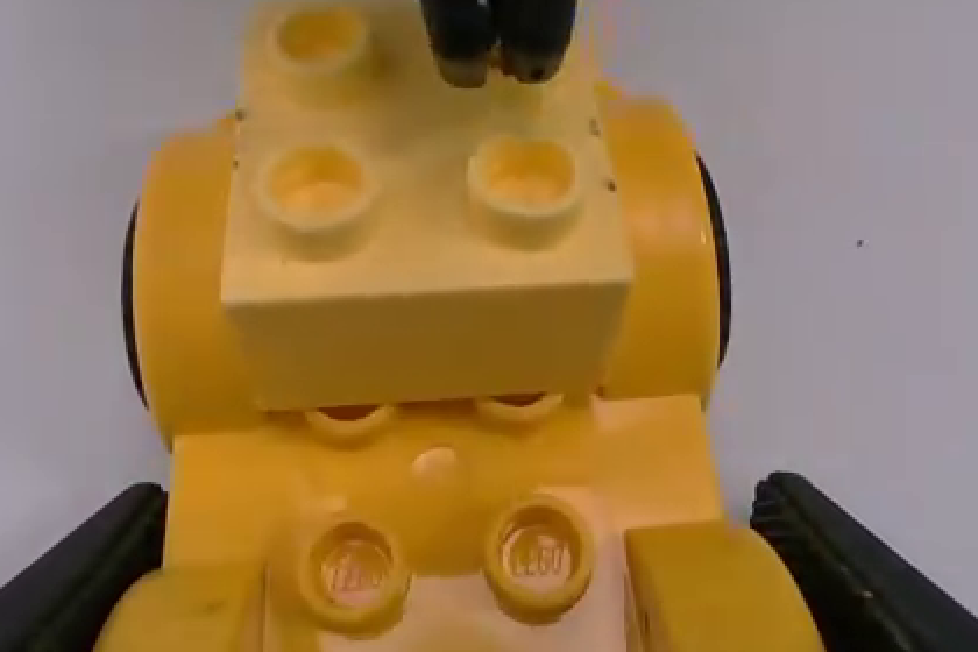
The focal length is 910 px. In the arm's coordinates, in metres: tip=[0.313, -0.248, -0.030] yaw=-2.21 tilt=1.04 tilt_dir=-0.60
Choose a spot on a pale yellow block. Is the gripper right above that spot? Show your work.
Pale yellow block: pixel (424, 331)
Going straight down, the gripper lands at: (464, 532)
Offset right in the picture ~ -0.001 m
Offset up in the picture ~ 0.008 m
Picture right, in the arm's axes = (cos(yaw), sin(yaw)) = (cos(-2.21), sin(-2.21)) = (-0.597, -0.803)
Picture up, in the arm's axes = (-sin(yaw), cos(yaw)) = (0.803, -0.597)
Move = offset right * picture right + offset up * picture up = -0.001 * (-0.597, -0.803) + 0.008 * (0.803, -0.597) = (0.007, -0.004) m
Goal = tip + move = (0.313, -0.248) + (0.007, -0.004) = (0.320, -0.252) m
Distance to move = sqrt(0.007**2 + (-0.004)**2) = 0.008 m
Lined up (within 0.02 m)? 0.008 < 0.02, so yes
